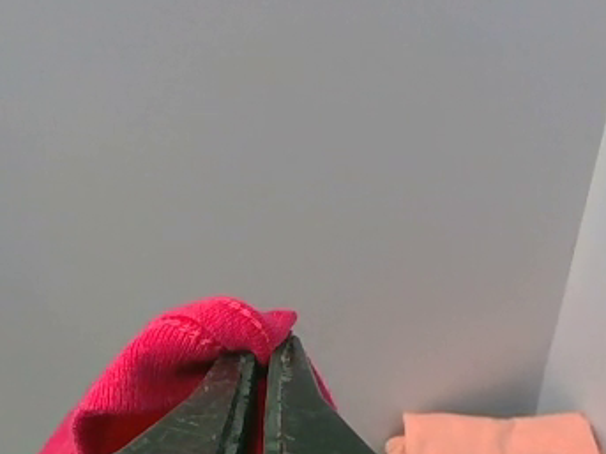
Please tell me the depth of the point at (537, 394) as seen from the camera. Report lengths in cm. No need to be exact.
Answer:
About 91 centimetres from the camera.
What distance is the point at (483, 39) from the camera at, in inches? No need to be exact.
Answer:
Looks like 24 inches.
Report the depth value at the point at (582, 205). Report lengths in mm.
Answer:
Around 753 millimetres.
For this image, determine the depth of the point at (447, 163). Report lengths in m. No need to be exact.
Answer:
Around 0.67 metres.
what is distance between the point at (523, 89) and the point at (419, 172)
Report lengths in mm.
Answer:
roughly 121 millimetres
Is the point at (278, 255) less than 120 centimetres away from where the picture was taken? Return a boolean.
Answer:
true
